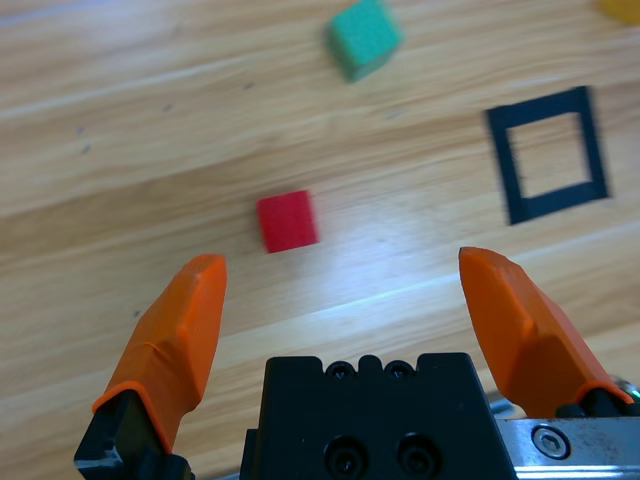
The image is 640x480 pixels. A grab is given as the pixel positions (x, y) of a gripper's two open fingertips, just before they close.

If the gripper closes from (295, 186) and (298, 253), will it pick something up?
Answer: Yes

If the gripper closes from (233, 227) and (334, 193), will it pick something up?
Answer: Yes

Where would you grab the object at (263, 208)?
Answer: [[249, 229], [325, 213]]

